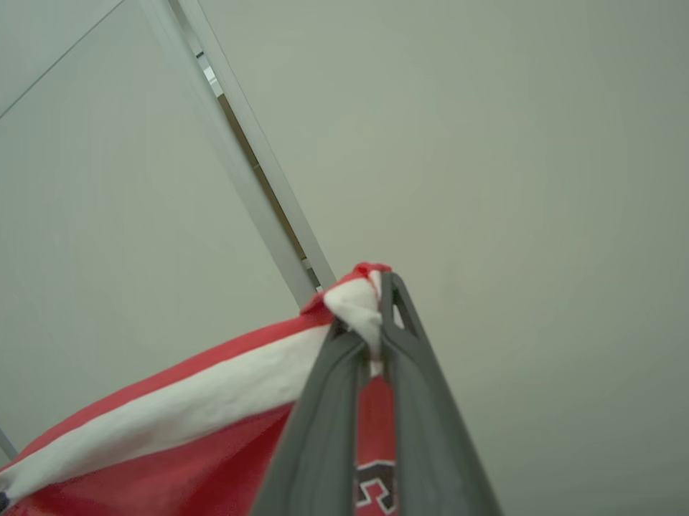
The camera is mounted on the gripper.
<question>Please tell me the depth of pixel column 115, row 319 as seen from the camera. Tell me briefly.</question>
<answer>69.1 cm from the camera.</answer>
<question>i need the depth for pixel column 57, row 306
Tell me briefly.</question>
<answer>71.9 cm from the camera.</answer>
<question>What depth does the camera see pixel column 311, row 162 at? Tell me briefly.</question>
<answer>Roughly 52.5 cm.</answer>
